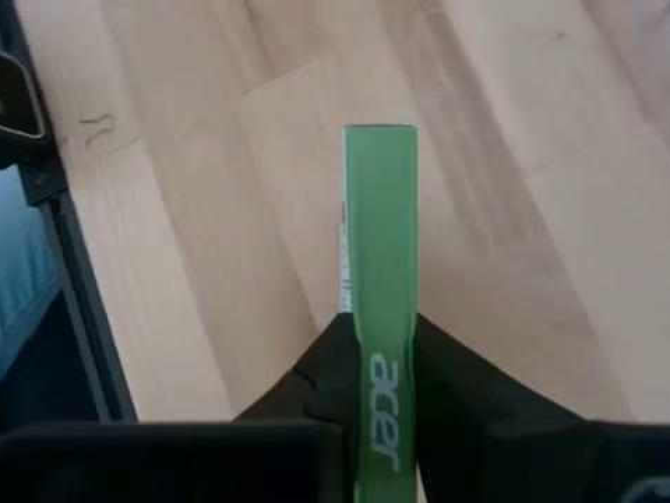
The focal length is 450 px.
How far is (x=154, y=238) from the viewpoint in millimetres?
203

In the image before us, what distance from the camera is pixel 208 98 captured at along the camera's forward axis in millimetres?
200

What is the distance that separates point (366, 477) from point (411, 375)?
2.1cm

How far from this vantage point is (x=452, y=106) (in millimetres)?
175

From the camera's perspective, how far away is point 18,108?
201 millimetres

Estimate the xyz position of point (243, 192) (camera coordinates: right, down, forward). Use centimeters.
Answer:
(-3.9, -2.6, 19.4)

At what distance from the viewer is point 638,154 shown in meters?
0.160

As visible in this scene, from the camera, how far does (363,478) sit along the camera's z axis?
0.273 ft

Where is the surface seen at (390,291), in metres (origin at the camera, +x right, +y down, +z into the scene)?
(0.011, 0.008, 0.089)

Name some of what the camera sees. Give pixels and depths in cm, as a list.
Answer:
- slim box (381, 280): 9.0 cm

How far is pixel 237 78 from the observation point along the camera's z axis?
197 millimetres

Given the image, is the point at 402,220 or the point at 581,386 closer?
the point at 402,220

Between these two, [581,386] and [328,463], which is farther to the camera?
[581,386]

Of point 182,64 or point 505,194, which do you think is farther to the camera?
point 182,64

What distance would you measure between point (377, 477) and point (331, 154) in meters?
0.131

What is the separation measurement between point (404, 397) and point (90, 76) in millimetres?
216

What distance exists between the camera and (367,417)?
0.085 meters
